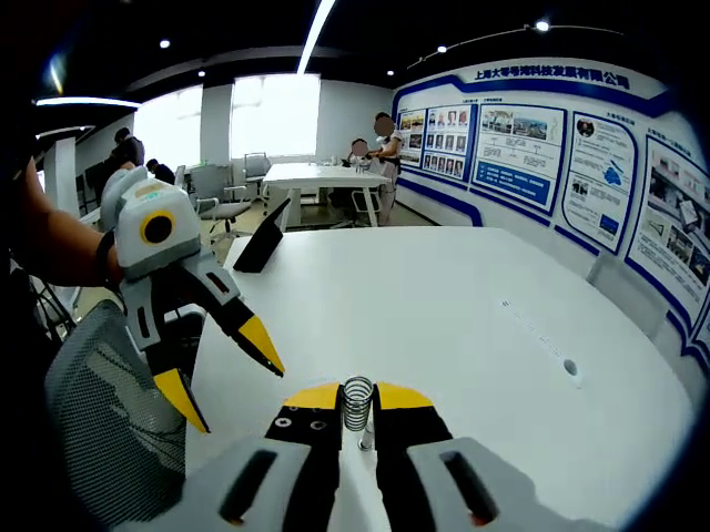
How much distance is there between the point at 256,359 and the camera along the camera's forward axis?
0.512 ft

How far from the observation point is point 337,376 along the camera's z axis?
284 millimetres

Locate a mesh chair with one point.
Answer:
[112,421]

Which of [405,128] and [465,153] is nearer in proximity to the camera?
[465,153]

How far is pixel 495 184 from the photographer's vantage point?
2164mm

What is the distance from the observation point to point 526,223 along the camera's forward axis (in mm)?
1875

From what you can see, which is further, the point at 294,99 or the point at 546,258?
the point at 294,99

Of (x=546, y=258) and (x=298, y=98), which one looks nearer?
(x=546, y=258)

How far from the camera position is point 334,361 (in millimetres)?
304

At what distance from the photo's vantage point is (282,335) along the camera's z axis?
1.110 feet

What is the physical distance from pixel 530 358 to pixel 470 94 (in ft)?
10.482

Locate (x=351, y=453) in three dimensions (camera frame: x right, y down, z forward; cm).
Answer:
(-0.9, 18.8, 19.2)

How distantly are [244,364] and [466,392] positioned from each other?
306 millimetres

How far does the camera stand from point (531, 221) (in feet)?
5.914

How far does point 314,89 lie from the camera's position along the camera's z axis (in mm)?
3386

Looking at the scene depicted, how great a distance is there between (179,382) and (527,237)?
101.87 inches

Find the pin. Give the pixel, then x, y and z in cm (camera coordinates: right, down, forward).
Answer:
(365, 440), at (0.6, 16.0, 18.4)

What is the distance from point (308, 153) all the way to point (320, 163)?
69.3cm

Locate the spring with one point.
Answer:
[355, 402]

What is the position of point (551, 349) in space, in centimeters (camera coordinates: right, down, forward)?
(37.1, 14.6, 31.9)
